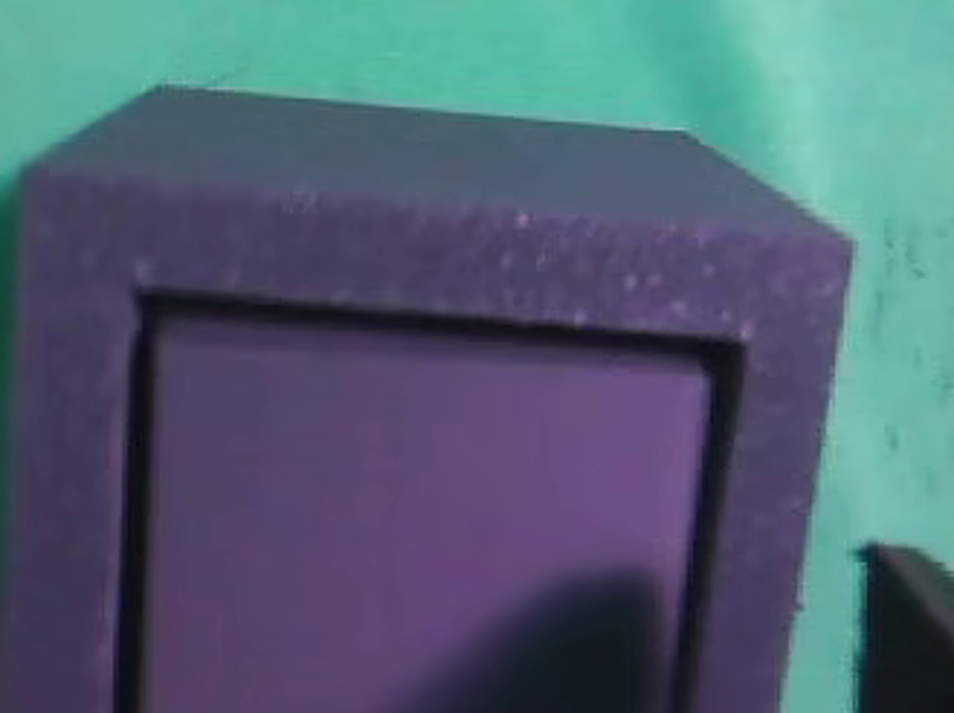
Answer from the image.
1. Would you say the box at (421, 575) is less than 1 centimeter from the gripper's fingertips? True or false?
false
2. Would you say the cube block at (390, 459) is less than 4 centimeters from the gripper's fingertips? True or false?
true
